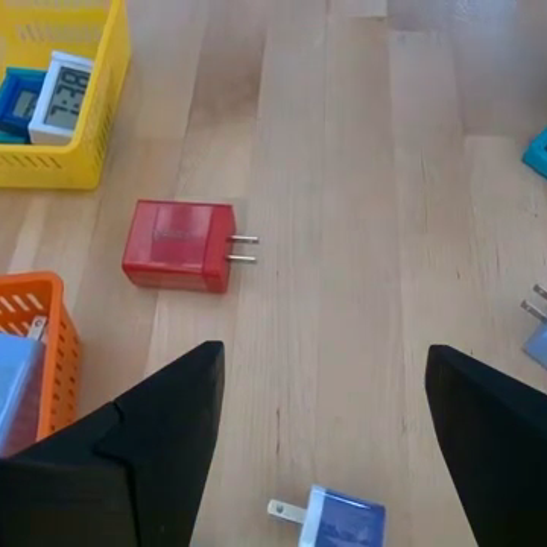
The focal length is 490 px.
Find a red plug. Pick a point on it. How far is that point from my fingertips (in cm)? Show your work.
Where the fingertips would meet: at (323, 364), depth ≈ 11.0 cm
Red plug: at (180, 245), depth ≈ 27.0 cm
Ahead = object depth − fingertip depth = 27.0 − 11.0 = 16.0 cm
Right of the fingertips ≈ -6.4 cm
Down from the fingertips ≈ -3.7 cm
Total distance = √(ahead² + right² + down²) = √(16.0² + (-6.4)² + (-3.7)²) = 17.6 cm
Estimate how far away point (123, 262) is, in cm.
26.7
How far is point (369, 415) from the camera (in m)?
0.26
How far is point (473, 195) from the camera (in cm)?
31.1
